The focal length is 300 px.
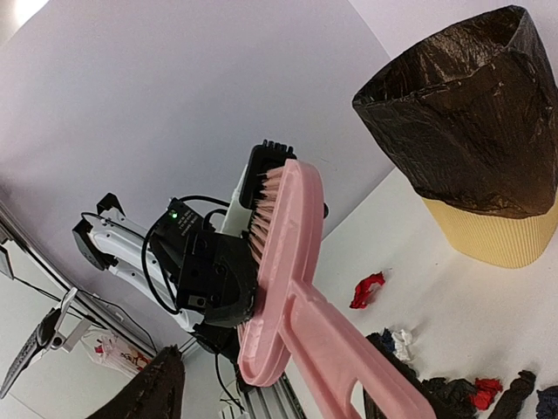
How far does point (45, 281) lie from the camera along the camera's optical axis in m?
0.633

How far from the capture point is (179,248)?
287 mm

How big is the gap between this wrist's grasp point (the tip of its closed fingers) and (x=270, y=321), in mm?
50

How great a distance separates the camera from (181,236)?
0.292 m

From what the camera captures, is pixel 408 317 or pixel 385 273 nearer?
pixel 408 317

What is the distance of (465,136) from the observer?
23.7cm

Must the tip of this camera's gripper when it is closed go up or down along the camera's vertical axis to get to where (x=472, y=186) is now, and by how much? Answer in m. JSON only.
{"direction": "up", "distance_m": 0.078}

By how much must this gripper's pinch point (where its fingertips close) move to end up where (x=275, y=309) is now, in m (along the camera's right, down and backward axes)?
(0.002, -0.004, -0.048)

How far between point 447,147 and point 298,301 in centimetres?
24.1

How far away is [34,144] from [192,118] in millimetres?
400

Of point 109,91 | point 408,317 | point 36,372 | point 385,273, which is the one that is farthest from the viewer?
point 36,372

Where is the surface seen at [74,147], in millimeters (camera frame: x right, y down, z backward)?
(-460, -144, -581)

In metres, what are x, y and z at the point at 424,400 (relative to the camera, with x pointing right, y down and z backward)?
(0.037, 0.047, -0.057)

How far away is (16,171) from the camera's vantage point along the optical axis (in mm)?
541

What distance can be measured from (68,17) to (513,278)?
1023 mm

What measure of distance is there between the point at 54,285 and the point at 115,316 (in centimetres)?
19.2

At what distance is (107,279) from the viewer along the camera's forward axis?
67.3 centimetres

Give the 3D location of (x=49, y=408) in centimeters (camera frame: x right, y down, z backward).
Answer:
(-74.2, 65.7, -64.7)

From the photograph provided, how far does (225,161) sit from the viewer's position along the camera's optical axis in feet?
2.268

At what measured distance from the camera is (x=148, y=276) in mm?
364

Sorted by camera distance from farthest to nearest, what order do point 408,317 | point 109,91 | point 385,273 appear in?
point 109,91
point 385,273
point 408,317

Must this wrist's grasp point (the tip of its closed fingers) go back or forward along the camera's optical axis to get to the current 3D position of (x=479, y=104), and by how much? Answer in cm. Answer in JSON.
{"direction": "forward", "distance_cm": 11.6}

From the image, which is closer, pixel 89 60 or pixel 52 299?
pixel 89 60

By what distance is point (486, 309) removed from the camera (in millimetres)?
330

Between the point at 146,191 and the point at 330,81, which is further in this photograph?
the point at 330,81

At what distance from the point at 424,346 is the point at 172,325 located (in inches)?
25.30

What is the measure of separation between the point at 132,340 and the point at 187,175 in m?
0.471
